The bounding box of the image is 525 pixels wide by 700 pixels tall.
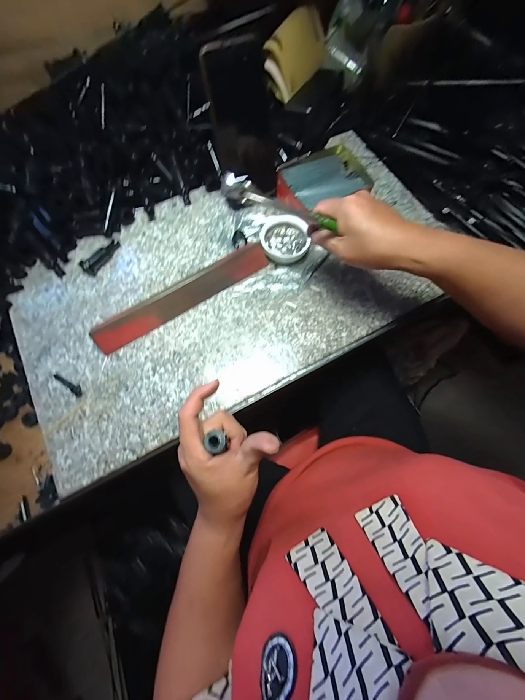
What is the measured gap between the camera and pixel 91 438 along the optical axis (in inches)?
13.08

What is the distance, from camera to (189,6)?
1.511 ft

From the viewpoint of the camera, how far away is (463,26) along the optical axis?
50.9 cm

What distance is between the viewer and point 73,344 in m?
0.37

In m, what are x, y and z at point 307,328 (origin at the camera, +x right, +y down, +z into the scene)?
(0.063, -0.030, 0.383)

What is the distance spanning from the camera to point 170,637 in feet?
0.85

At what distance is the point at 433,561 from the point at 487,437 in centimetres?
105.8

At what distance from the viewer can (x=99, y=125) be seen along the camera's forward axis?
1.409ft

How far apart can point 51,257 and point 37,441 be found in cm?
25.4

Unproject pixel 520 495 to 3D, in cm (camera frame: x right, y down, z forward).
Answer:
(18.4, 10.3, 19.6)

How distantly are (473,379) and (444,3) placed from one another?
3.390 feet

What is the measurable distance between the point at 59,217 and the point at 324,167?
1.323 feet

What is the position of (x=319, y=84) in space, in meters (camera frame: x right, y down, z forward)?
(0.107, -0.496, 0.514)

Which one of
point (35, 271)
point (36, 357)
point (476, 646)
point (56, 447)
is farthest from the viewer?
point (35, 271)

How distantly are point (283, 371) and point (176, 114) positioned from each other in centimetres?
42.4

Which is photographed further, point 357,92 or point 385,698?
point 357,92

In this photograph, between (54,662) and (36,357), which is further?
(54,662)

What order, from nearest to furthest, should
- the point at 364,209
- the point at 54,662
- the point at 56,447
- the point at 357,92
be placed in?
the point at 364,209, the point at 56,447, the point at 357,92, the point at 54,662

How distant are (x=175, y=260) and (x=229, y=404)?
0.24 m

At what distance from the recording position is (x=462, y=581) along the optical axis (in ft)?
0.53

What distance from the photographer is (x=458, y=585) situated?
15.9 cm

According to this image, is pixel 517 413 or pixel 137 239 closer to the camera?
pixel 137 239

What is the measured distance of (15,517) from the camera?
324 mm
